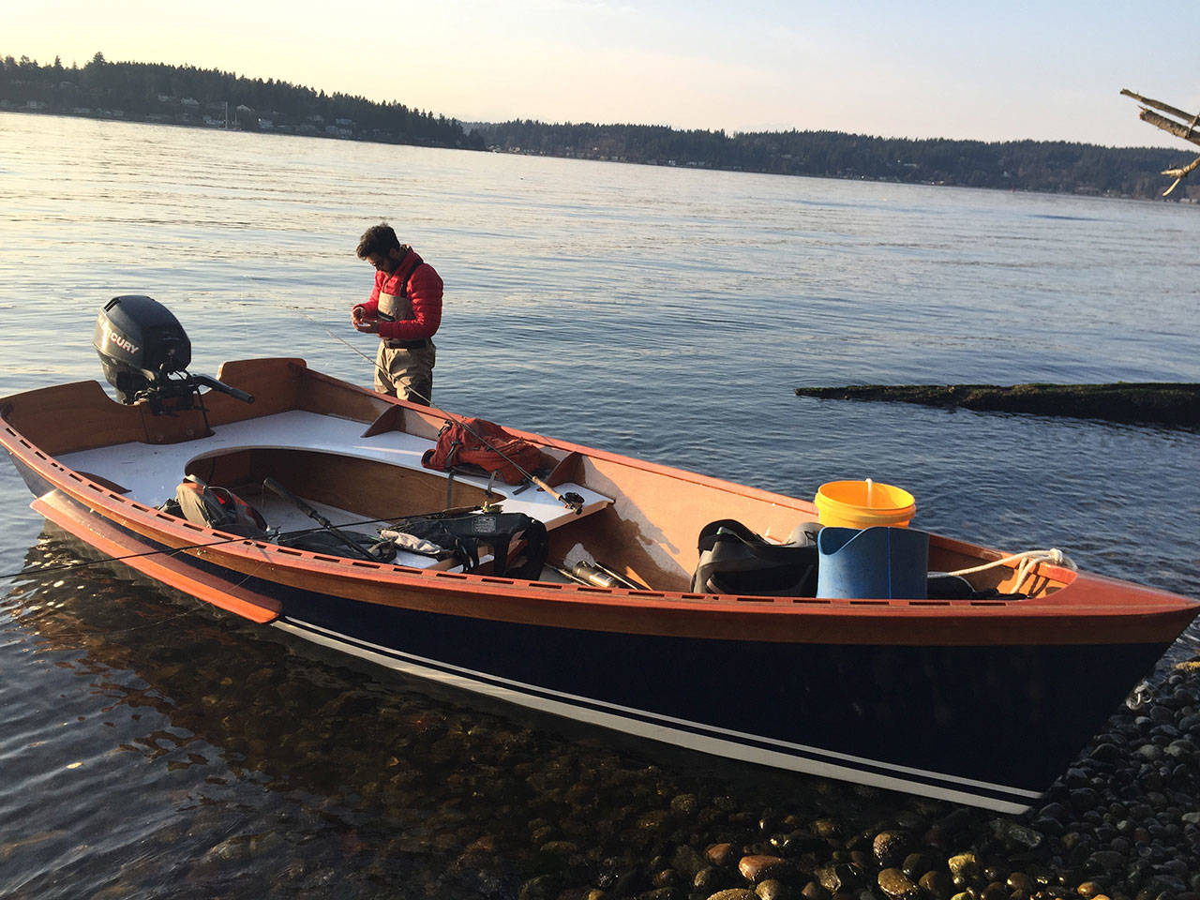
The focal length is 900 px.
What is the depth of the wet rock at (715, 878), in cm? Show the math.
Opposite edges: (692, 887), (730, 873)
True span ≈ 22.2 cm
Apparent span = √((730 − 692)² + (887 − 873)²) = 40 px
Distance = focal length × true span ÷ apparent span = 900 × 22.2 ÷ 40 = 499.5 cm
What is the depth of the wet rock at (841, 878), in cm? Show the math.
Opposite edges: (815, 878), (862, 878)
True span ≈ 26.3 cm
Apparent span = 862 − 815 = 47 px
Distance = focal length × true span ÷ apparent span = 900 × 26.3 ÷ 47 = 503.6 cm
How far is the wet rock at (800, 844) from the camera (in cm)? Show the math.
Opposite edges: (773, 846), (822, 838)
True span ≈ 29.0 cm
Apparent span = √((822 − 773)² + (846 − 838)²) = 50 px
Distance = focal length × true span ÷ apparent span = 900 × 29.0 ÷ 50 = 522.0 cm
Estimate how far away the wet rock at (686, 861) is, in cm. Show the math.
Opposite edges: (675, 848), (700, 870)
True span ≈ 18.7 cm
Apparent span = √((700 − 675)² + (870 − 848)²) = 33 px
Distance = focal length × true span ÷ apparent span = 900 × 18.7 ÷ 33 = 510.0 cm
